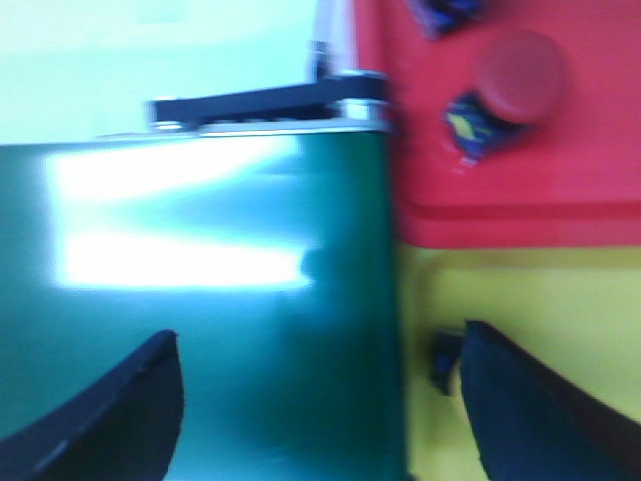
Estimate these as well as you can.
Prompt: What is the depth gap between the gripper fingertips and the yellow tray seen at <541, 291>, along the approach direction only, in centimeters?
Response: about 14.7 centimeters

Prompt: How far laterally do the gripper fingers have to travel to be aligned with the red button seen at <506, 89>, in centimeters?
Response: 7.4 centimeters right

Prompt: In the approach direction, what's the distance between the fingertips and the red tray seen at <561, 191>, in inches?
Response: about 6.7 inches

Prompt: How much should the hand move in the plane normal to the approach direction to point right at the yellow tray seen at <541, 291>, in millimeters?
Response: 119 millimeters right, then 57 millimeters down

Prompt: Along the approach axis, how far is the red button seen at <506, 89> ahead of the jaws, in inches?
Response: about 4.5 inches

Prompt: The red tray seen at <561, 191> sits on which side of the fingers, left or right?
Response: right

